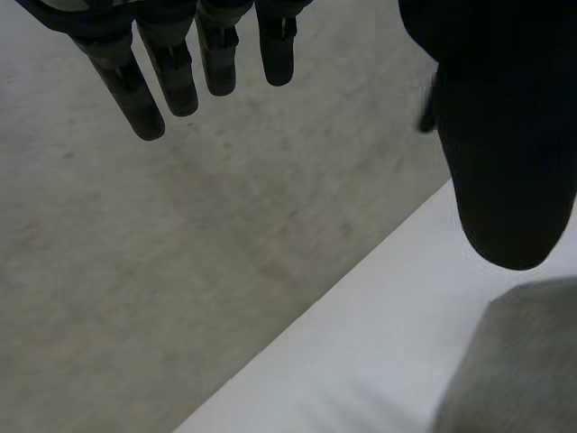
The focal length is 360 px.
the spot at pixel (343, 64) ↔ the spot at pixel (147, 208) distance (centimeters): 52.7
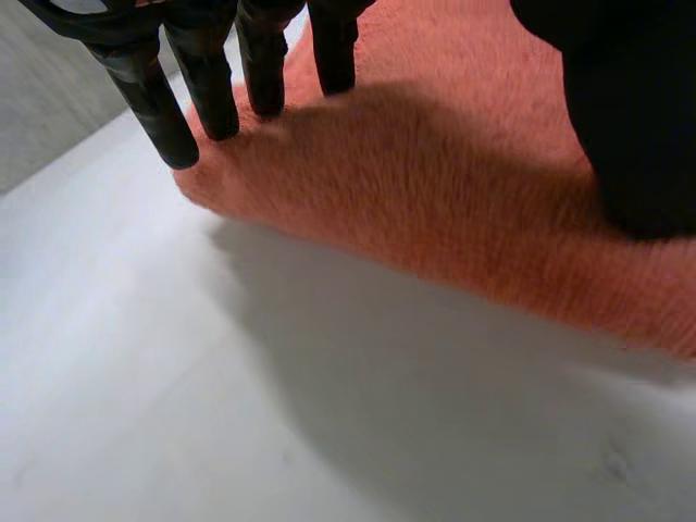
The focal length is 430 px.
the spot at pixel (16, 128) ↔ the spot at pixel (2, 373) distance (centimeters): 45.2
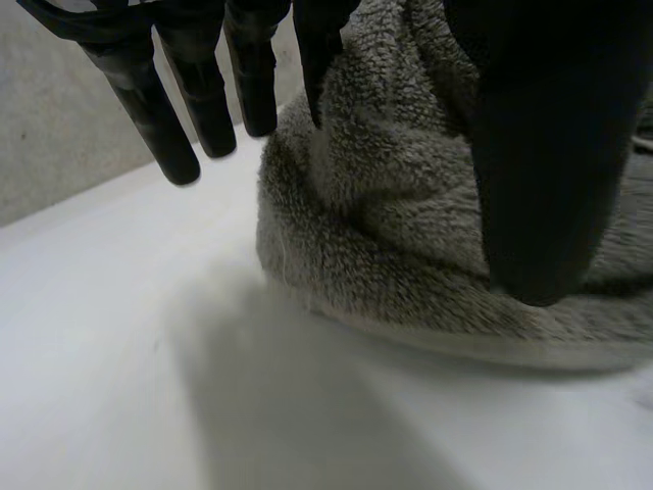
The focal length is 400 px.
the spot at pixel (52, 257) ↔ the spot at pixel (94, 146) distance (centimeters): 31.1
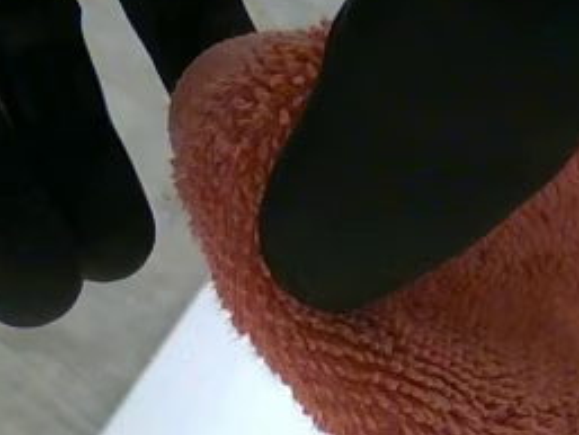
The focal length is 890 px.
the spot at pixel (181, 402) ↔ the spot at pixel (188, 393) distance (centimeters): 1.0
